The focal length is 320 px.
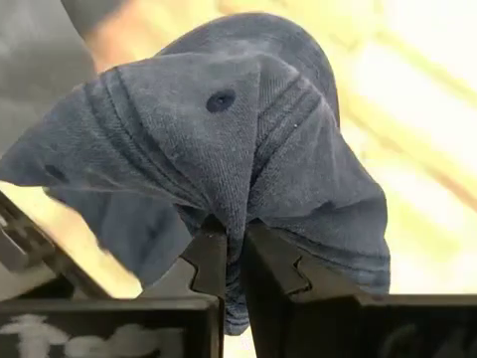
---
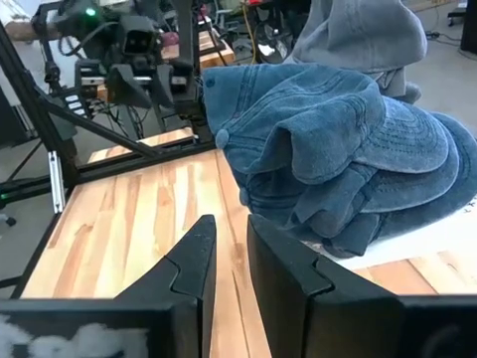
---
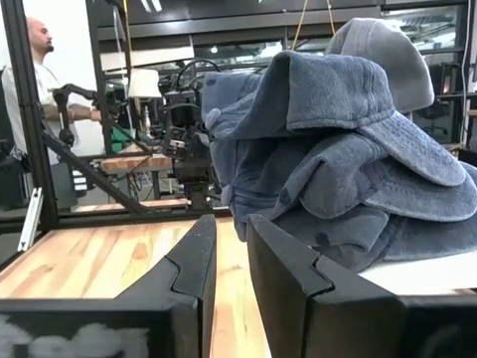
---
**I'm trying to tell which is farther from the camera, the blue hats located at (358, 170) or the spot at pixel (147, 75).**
the spot at pixel (147, 75)

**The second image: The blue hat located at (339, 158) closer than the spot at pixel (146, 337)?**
no

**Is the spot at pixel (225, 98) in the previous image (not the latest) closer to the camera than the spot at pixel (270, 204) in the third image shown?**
no

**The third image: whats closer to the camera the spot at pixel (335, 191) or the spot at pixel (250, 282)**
the spot at pixel (335, 191)

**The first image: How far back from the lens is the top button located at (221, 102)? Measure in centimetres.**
11.4 cm

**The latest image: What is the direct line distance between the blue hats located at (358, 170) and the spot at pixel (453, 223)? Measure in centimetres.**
10.2 cm

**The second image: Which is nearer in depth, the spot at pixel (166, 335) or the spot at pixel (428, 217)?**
the spot at pixel (166, 335)

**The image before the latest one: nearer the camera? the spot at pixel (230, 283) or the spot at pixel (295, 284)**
the spot at pixel (295, 284)

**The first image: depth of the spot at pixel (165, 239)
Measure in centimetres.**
31.4 cm

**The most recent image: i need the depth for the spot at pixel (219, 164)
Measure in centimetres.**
26.4 cm

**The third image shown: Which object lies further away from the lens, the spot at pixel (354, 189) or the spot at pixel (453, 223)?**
the spot at pixel (453, 223)

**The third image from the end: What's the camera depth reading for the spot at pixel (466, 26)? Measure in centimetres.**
34.3 cm

